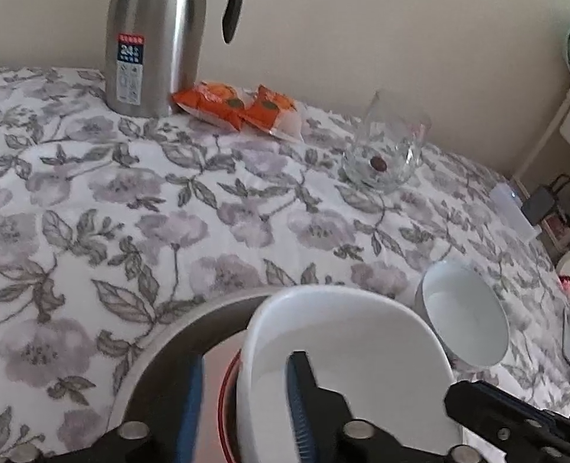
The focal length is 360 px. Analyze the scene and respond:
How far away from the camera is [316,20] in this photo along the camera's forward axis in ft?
1.66

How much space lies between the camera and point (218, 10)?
48.1 centimetres

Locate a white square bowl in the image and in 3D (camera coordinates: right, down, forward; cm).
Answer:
(387, 375), at (5.7, 7.6, 17.9)

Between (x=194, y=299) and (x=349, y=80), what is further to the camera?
(x=349, y=80)

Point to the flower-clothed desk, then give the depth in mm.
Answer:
[7,248], 257 mm

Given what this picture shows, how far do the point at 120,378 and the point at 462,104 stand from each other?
2.293 feet

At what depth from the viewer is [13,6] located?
39.9cm

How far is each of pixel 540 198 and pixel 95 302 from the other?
2.120ft

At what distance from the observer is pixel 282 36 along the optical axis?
0.52 m

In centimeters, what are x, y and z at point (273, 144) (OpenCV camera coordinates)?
(-1.4, -11.1, 45.9)

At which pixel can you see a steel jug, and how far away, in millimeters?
[160, 23], 360 millimeters

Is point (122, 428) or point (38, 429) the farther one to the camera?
point (38, 429)

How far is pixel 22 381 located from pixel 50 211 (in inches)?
6.65

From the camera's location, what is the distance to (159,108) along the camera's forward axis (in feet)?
1.43

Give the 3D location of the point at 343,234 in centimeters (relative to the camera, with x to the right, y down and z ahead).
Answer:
(6.4, 0.3, 39.2)

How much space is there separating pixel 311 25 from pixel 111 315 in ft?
1.66

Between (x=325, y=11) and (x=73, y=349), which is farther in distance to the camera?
(x=325, y=11)

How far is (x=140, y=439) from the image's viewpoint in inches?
2.62

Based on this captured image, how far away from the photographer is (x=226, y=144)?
1.438ft

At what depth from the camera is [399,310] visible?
178 mm
